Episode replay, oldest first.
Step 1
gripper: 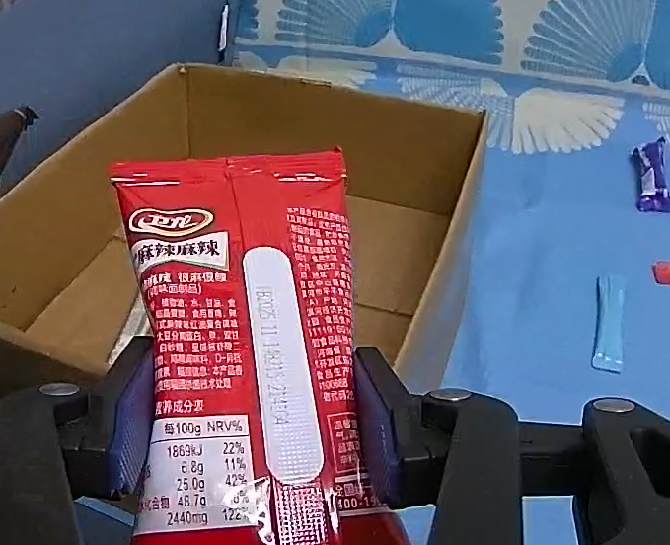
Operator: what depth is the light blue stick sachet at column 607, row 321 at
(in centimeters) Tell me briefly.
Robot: Approximately 54.0 centimeters.
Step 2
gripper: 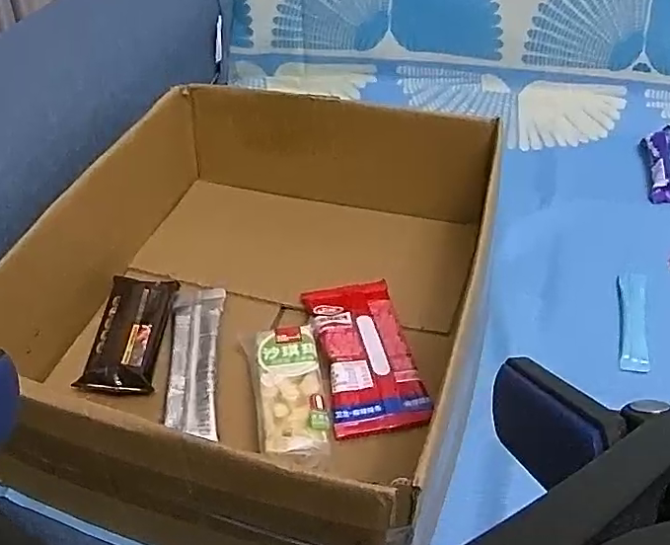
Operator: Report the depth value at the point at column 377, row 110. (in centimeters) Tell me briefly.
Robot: That's 56.1 centimeters.
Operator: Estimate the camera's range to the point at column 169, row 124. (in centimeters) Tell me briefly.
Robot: It's roughly 58.8 centimeters from the lens.
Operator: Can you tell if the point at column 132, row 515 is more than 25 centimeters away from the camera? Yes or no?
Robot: Yes
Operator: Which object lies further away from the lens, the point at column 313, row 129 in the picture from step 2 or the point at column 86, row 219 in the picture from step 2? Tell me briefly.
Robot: It would be the point at column 313, row 129 in the picture from step 2.
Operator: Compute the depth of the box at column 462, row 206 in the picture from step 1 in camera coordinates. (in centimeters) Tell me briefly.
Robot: 45.1 centimeters, roughly.
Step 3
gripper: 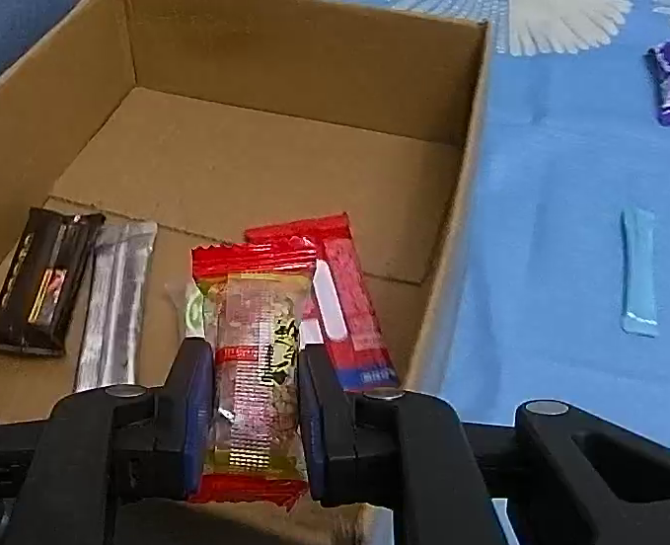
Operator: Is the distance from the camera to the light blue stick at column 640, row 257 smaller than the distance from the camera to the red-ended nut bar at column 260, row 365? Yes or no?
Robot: No
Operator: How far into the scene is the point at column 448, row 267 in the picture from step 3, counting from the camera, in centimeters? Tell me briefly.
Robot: It's roughly 31.3 centimeters from the lens.
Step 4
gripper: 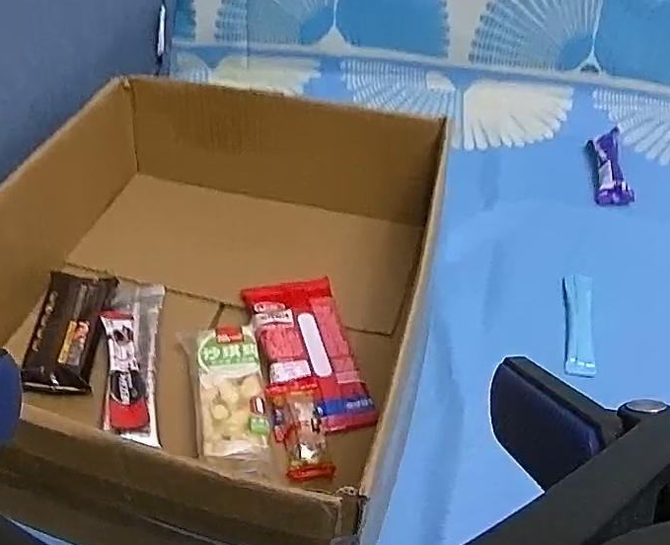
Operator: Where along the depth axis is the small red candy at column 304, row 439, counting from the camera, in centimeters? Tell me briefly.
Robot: The camera is 41.0 centimeters from the small red candy at column 304, row 439.
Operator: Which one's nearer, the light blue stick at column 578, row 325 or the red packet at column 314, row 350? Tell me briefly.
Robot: The red packet, I think.
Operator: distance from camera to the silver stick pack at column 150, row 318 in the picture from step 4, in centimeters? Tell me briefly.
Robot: 49.2 centimeters from the camera.
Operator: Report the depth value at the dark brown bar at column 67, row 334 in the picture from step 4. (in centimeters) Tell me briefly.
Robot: Roughly 46.1 centimeters.
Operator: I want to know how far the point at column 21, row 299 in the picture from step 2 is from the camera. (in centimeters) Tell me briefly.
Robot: Around 44.3 centimeters.
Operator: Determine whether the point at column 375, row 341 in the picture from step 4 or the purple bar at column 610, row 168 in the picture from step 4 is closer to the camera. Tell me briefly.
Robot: The point at column 375, row 341 in the picture from step 4 is the nearer one.
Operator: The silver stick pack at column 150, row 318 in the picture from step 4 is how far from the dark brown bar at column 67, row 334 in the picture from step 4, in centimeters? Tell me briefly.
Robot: About 5.9 centimeters.
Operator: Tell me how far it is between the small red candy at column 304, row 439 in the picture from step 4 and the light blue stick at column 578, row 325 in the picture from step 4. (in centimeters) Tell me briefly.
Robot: The distance is about 24.7 centimeters.
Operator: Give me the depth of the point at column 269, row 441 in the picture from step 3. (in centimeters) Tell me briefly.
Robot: 12.4 centimeters or so.
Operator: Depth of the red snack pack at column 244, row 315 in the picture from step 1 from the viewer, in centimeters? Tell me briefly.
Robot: 13.9 centimeters.
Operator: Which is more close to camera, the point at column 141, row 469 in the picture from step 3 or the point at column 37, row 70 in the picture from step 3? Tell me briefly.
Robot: The point at column 141, row 469 in the picture from step 3 is closest.
